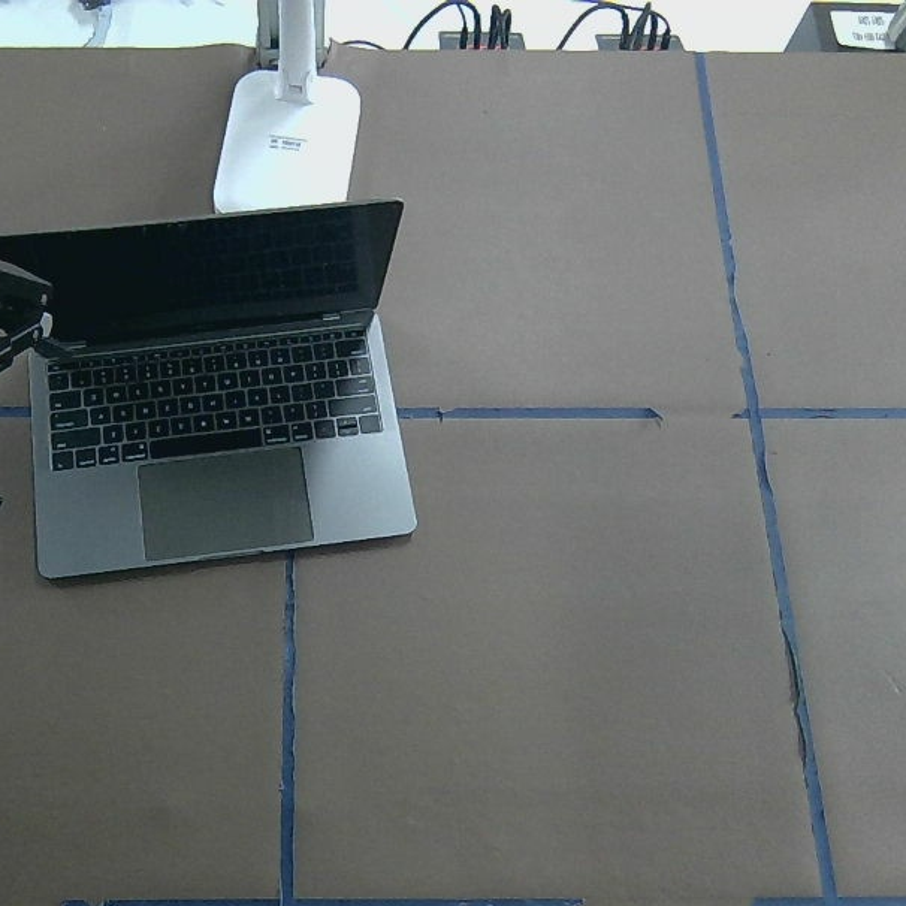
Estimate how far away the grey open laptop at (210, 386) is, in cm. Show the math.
Real size ≈ 31.2 cm
Edge pixels: (28, 405), (391, 368)
Size in pixels = √((391 − 28)² + (405 − 368)²) = 365 px
Focal length ≈ 1050 px
Depth = focal length × real size ÷ size in pixels = 1050 × 31.2 ÷ 365 = 89.8 cm
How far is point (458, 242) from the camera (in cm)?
96.7
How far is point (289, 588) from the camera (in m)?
0.845
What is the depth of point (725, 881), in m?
0.767
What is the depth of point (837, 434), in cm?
89.4
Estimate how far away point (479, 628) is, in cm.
83.2
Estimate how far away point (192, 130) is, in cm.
100.4
